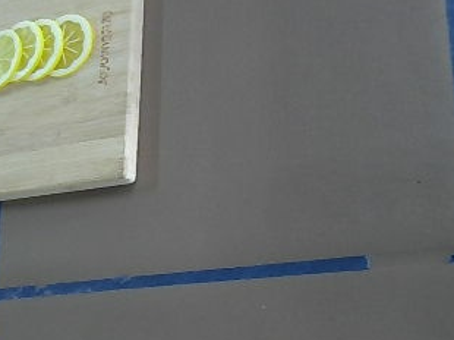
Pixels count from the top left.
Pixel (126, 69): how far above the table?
~1.7 centimeters
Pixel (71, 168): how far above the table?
~1.6 centimeters
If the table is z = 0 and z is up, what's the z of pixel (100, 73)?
~1.7 centimeters
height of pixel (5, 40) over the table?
~2.5 centimeters
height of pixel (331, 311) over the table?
~0.0 centimeters
